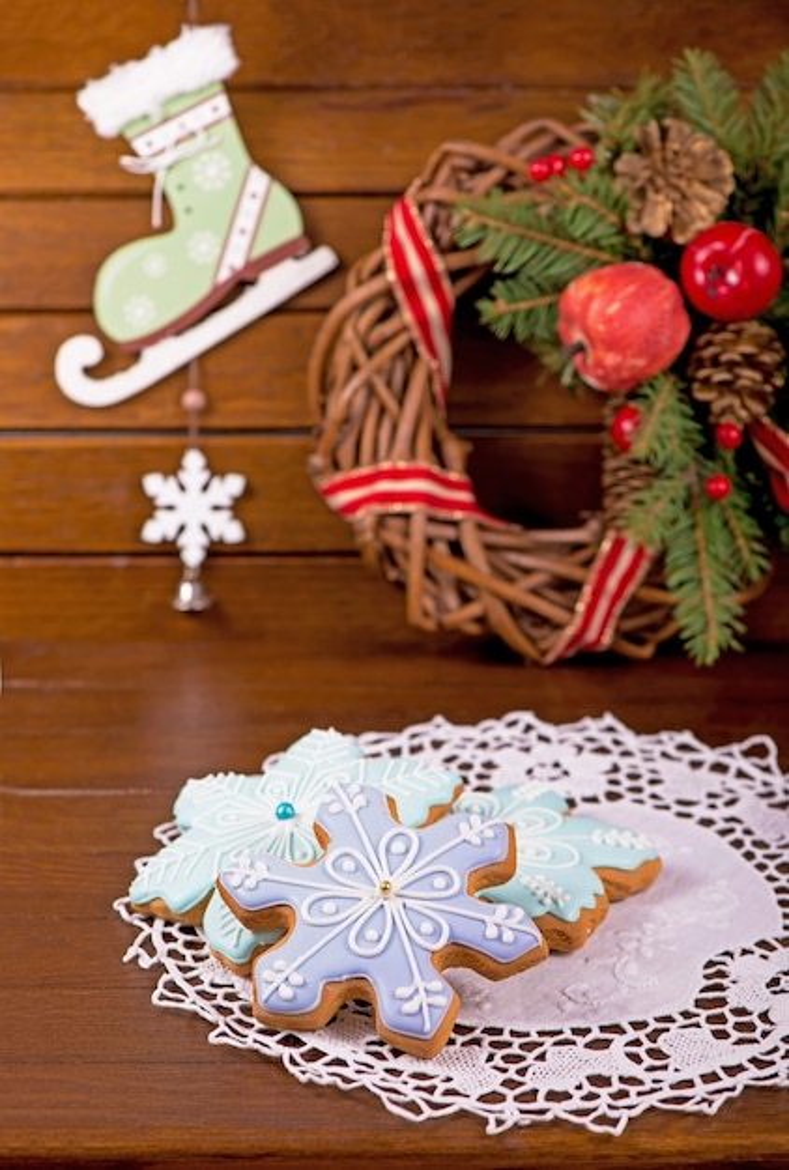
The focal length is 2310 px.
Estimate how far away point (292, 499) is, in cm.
104.0
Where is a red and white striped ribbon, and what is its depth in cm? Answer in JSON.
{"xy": [421, 288], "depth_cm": 96.3}
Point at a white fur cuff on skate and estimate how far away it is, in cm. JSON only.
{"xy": [157, 77], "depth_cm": 99.7}
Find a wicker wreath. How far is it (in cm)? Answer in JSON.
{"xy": [417, 434], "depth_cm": 97.2}
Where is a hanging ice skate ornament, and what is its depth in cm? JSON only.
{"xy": [202, 230], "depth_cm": 101.0}
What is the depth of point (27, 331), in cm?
102.3
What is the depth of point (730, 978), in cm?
75.3
